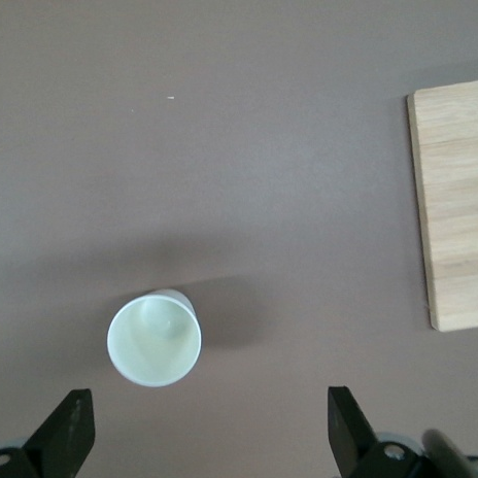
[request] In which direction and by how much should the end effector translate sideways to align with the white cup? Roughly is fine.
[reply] Left 3in
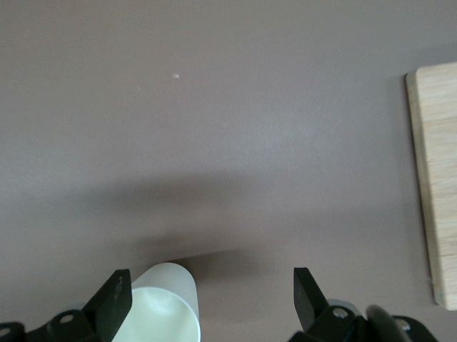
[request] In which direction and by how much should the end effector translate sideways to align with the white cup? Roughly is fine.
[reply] Left 2in
